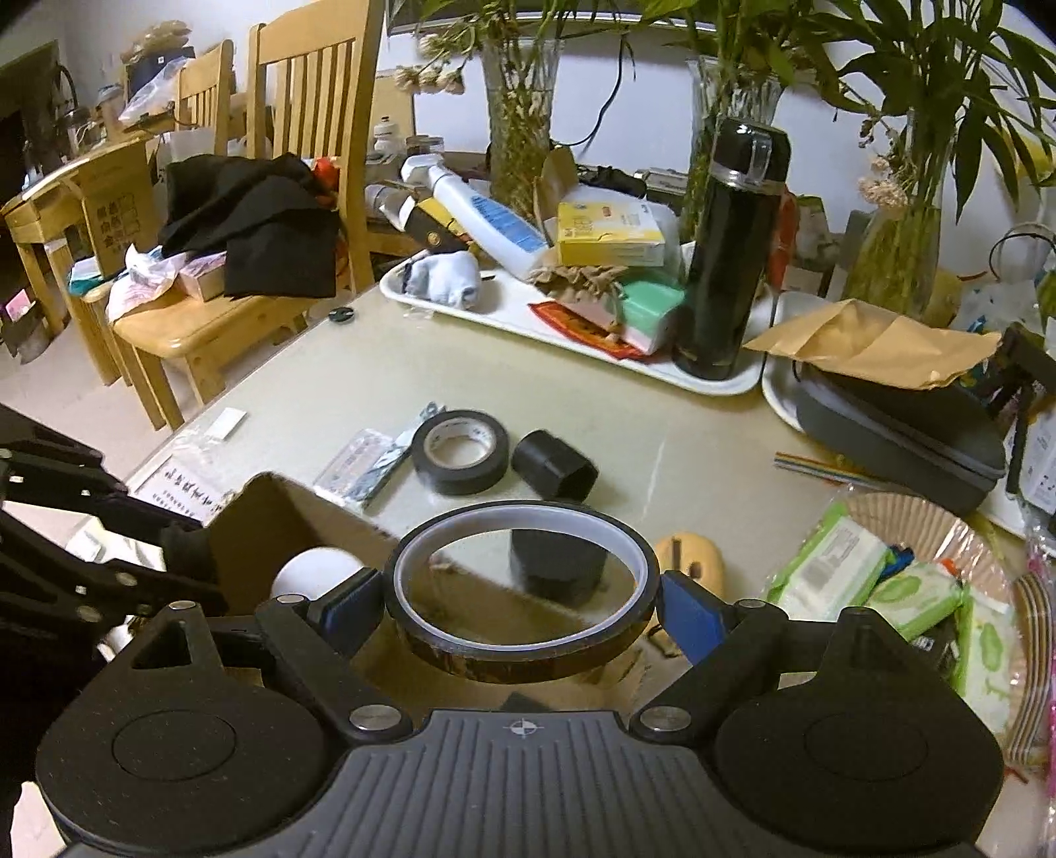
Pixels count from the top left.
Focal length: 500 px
> Can I get the width of the black tape roll near (x=470, y=478)?
a. 24.9 centimeters
b. 7.1 centimeters
c. 13.3 centimeters
b. 7.1 centimeters
> How far is the wicker plate near (x=903, y=519) from where the picture was taken?
a. 29.7 centimeters
b. 15.5 centimeters
c. 8.1 centimeters
a. 29.7 centimeters
> Taking depth into account, what's the distance between the wicker plate near (x=903, y=519) and the white tray near (x=507, y=296)?
a. 44.9 centimeters
b. 21.0 centimeters
a. 44.9 centimeters
> The white tray near (x=507, y=296) and the black tape roll near (x=470, y=478): which is further from the camera?
a. the white tray
b. the black tape roll
a. the white tray
